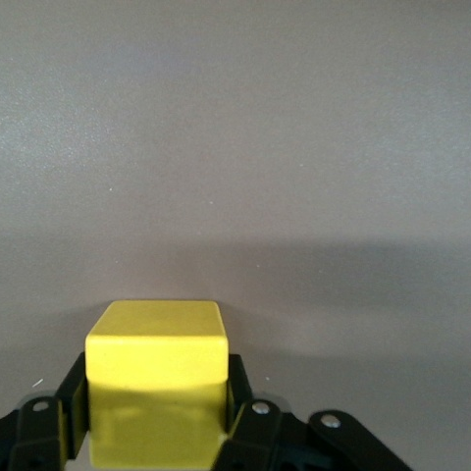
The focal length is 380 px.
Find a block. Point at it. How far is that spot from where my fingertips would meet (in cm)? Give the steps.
Where the fingertips would meet: at (162, 375), depth ≈ 16.4 cm
Block: at (156, 353), depth ≈ 13.5 cm
Forward = object depth - fingertip depth = 13.5 - 16.4 = -2.9 cm
Right of the fingertips ≈ 0.0 cm
Down from the fingertips ≈ -1.8 cm
Distance = √(forward² + right² + down²) = √((-2.9)² + 0.0² + (-1.8)²) = 3.4 cm
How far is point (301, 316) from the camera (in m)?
0.180
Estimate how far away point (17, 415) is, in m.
0.113
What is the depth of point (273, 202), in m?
0.175
